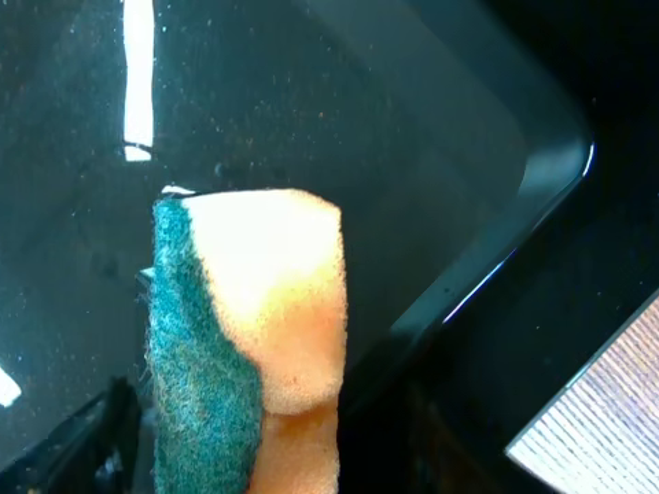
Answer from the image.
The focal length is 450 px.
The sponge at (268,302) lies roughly 3 centimeters from the fingertips.
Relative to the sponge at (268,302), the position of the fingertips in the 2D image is lower.
